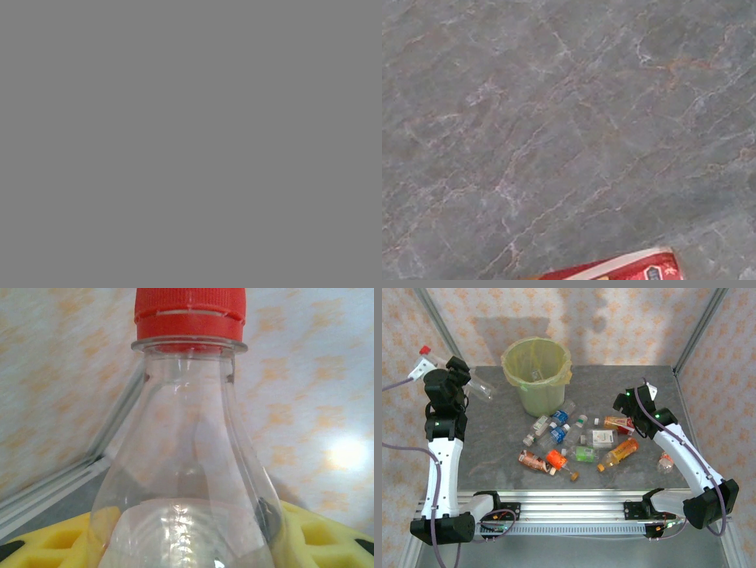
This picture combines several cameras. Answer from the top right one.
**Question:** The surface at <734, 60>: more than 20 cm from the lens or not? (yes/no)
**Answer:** yes

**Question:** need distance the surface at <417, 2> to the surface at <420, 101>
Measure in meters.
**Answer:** 0.104 m

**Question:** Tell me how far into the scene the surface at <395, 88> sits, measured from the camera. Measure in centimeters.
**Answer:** 41.7 cm

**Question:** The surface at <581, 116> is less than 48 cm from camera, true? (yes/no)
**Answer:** yes

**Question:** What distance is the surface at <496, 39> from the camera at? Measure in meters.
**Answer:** 0.421 m

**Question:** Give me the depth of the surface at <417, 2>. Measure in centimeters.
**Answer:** 45.4 cm

